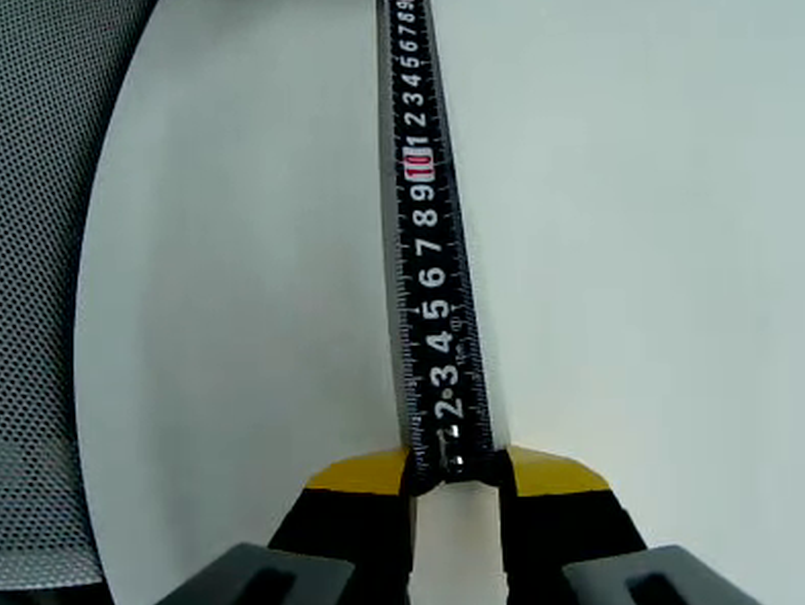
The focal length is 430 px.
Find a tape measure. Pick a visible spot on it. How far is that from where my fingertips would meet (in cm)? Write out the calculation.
Where the fingertips would meet: at (457, 445), depth ≈ 12.5 cm
Tape measure: at (444, 393), depth ≈ 11.3 cm
Forward = object depth - fingertip depth = 11.3 - 12.5 = -1.2 cm
Right of the fingertips ≈ -0.4 cm
Down from the fingertips ≈ -2.2 cm
Straight-line distance = sqrt(forward^2 + right^2 + down^2) = sqrt((-1.2)^2 + (-0.4)^2 + (-2.2)^2) = 2.5 cm
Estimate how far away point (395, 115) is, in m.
0.148
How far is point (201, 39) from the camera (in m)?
0.190
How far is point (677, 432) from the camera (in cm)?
12.3
